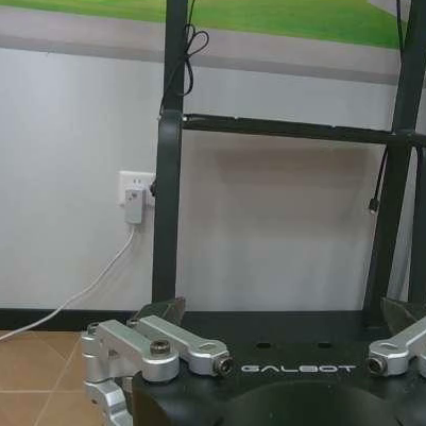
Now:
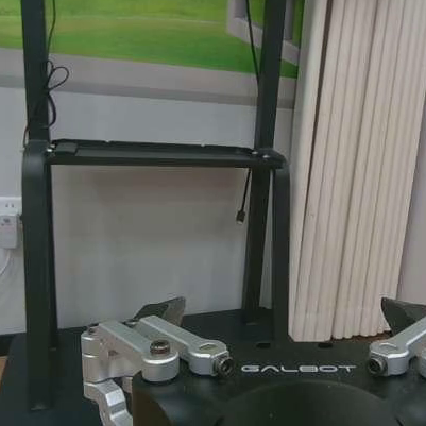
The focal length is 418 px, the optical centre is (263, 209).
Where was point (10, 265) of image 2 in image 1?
[133, 240]
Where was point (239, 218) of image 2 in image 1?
[372, 206]
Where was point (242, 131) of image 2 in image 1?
[378, 114]
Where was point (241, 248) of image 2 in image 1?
[365, 242]
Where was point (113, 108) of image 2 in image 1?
[243, 84]
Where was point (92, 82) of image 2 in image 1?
[226, 56]
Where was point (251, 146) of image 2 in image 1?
[388, 129]
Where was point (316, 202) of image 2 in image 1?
out of view
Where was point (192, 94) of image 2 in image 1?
[326, 70]
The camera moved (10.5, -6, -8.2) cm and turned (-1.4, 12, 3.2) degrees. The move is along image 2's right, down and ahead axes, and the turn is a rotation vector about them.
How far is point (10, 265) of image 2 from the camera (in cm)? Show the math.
In image 1: (133, 240)
Lens distortion: small
Corrected for the turn = (133, 240) rotated by (1.4, -12, -3.2) degrees = (31, 243)
Parallax in y = 243 - 265 = -22 px
Pixels from centre = 243 - 209 = 34 px
Depth = (focal length * move down - pixels from centre * move ahead) / parallax = (418 * (-6) - 34 * (-8.2)) / (-22) = (-2508 - (-278.8)) / (-22) = -2229.2 / (-22) = 101.3 cm
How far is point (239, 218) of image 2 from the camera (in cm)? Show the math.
In image 1: (372, 206)
Lens distortion: small
Corrected for the turn = (372, 206) rotated by (1.4, -12, -3.2) degrees = (282, 193)
Parallax in x = 282 - 239 = 43 px
Pixels from centre = 282 - 263 = 19 px
Depth = (focal length * move right - pixels from centre * move ahead) / parallax = (418 * 10.5 - 19 * (-8.2)) / 43 = (4389 - (-155.8)) / 43 = 4544.8 / 43 = 105.7 cm
